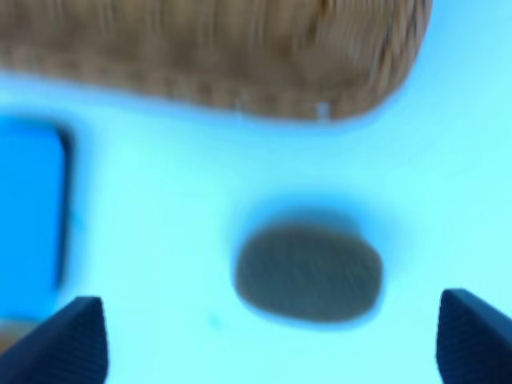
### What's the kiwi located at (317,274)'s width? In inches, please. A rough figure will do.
2in

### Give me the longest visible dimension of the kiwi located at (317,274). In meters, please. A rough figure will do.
0.08m

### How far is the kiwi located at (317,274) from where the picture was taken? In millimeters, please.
249mm

